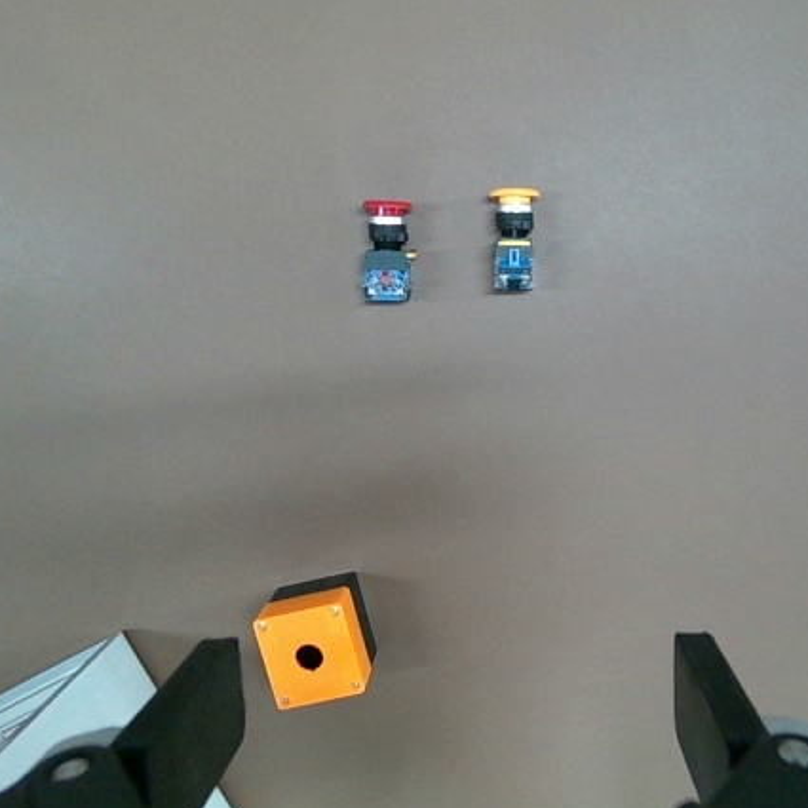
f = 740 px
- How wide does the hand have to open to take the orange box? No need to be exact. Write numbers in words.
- eight centimetres
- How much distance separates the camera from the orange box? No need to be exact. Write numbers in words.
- fifty-eight centimetres
